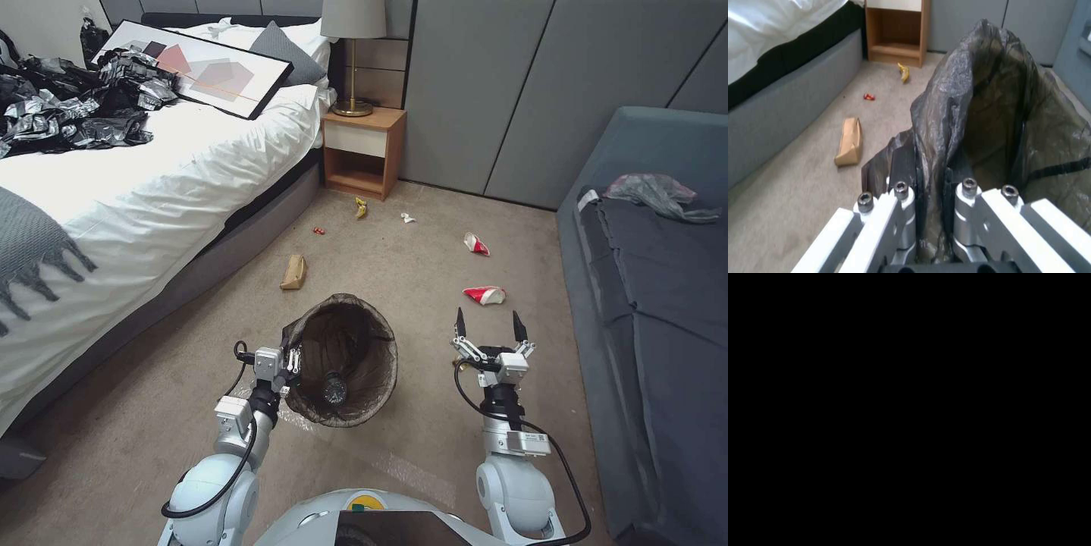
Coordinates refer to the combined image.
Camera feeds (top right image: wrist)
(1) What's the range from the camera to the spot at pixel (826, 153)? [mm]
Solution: ~735 mm
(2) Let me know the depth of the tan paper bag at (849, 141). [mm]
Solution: ~707 mm
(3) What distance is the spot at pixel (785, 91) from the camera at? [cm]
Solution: ~69.5 cm
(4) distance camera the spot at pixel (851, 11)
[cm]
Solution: ~107.6 cm
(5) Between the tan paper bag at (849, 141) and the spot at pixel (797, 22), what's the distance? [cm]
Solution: ~37.1 cm
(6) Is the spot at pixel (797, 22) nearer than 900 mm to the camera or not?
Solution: yep
